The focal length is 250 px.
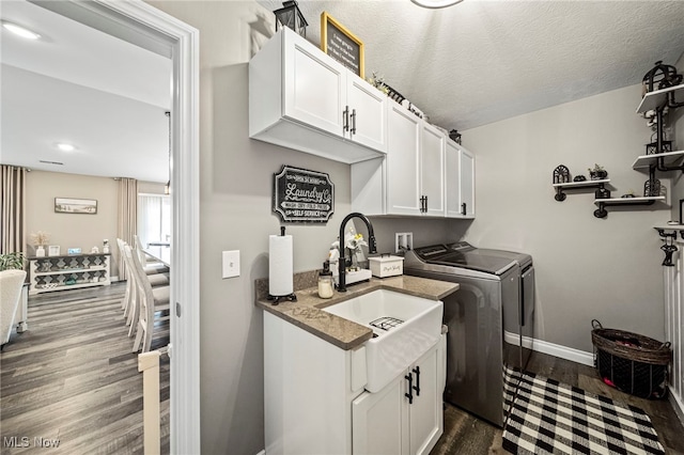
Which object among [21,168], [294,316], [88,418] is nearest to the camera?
[294,316]

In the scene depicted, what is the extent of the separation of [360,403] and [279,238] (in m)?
0.76

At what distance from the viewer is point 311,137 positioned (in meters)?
1.30

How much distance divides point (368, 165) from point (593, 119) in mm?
2213

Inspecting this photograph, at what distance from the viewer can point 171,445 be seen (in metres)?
1.08

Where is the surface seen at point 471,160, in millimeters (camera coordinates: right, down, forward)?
(1494, -769, 2861)

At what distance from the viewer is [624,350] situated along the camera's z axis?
1.85 meters

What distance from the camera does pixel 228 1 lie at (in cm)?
121

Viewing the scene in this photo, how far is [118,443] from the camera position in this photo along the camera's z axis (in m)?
1.45

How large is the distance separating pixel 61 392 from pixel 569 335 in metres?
4.32

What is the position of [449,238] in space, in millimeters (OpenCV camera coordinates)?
(1368, 143, 3166)

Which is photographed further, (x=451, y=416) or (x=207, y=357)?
(x=451, y=416)

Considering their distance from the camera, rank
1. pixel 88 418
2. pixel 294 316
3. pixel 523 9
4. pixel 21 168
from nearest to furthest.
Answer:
pixel 294 316
pixel 523 9
pixel 88 418
pixel 21 168

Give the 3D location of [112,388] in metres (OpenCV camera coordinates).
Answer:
(-1.77, 1.25, 1.92)

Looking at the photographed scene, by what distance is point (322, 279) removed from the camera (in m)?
1.33

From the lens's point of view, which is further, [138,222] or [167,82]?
[138,222]

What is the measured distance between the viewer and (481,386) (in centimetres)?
162

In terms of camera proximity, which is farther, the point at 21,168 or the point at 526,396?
the point at 21,168

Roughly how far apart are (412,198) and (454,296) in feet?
2.51

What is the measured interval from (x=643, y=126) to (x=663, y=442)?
2.24m

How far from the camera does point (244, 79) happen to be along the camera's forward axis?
49.6 inches

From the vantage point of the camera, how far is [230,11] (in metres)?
1.23

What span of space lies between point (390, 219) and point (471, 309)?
38.2 inches
